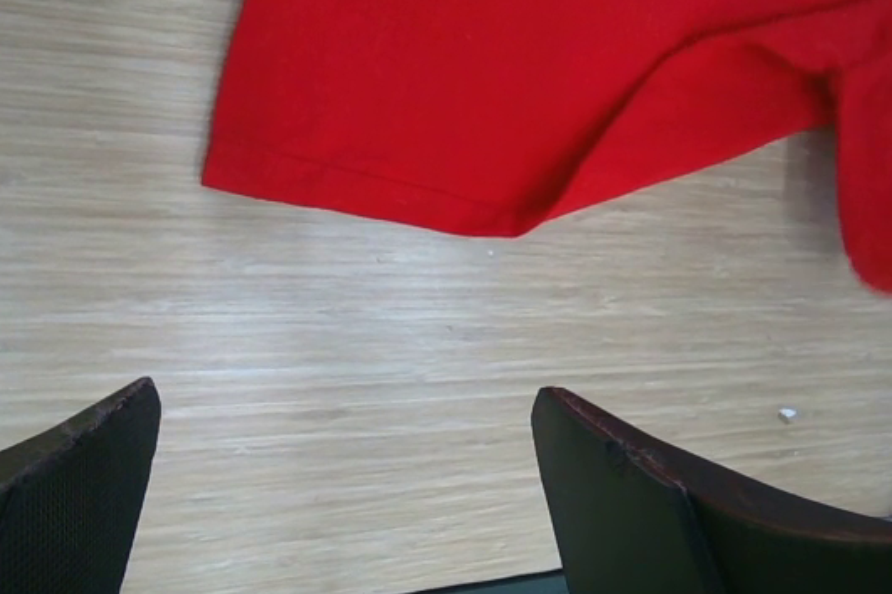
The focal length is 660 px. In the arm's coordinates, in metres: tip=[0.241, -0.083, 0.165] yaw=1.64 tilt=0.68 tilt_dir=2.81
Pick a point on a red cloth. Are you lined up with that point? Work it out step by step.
Red cloth: pixel (459, 69)
Where the gripper would land if it went straight down: (247, 268)
Gap right in the picture: about 0.096 m
Gap up in the picture: about 0.087 m
Picture right, in the arm's axes = (cos(yaw), sin(yaw)) = (cos(1.64), sin(1.64)) = (-0.069, 0.998)
Picture up, in the arm's axes = (-sin(yaw), cos(yaw)) = (-0.998, -0.069)
Move = gap right * picture right + gap up * picture up = 0.096 * (-0.069, 0.998) + 0.087 * (-0.998, -0.069) = (-0.093, 0.090) m
New position = tip + move = (0.241, -0.083) + (-0.093, 0.090) = (0.148, 0.007) m
Distance to move = sqrt((-0.093)^2 + 0.090^2) = 0.129 m
Lined up (within 0.02 m)? 0.129 >= 0.02, so no
